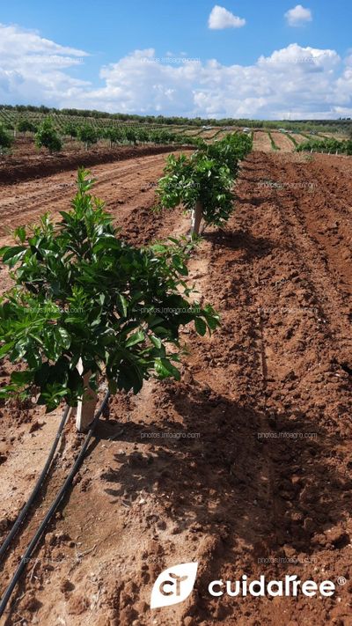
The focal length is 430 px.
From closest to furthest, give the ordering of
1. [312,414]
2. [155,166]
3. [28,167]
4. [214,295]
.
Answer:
[312,414], [214,295], [28,167], [155,166]

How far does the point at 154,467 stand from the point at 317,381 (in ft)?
7.97

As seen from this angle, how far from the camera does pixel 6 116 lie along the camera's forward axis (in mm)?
62719

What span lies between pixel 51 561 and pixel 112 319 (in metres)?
1.90

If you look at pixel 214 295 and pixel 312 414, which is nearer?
pixel 312 414

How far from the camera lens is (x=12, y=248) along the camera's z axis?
140 inches

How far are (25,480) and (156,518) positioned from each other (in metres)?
1.27

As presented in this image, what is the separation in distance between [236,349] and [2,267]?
4.76 metres

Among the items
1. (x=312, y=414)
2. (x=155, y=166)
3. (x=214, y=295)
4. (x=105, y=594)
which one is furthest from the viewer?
(x=155, y=166)

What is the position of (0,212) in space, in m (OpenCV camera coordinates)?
(-4.78, -2.73, 11.77)

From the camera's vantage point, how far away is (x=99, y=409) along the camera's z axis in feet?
15.2

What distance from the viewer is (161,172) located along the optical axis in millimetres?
21562

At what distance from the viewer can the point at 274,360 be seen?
5934mm

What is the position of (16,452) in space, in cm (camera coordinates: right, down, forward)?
(-157, 138, 425)

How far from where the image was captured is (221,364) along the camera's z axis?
224 inches

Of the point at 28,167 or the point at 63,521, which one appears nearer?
the point at 63,521

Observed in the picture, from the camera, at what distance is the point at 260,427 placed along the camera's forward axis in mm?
4746

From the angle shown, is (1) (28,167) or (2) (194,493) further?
(1) (28,167)

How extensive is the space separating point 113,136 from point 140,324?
41012mm

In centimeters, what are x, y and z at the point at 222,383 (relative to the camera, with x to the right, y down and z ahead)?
(57, 87, 533)

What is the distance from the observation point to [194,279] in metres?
8.27

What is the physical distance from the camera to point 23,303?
366 cm

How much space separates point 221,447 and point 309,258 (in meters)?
6.38
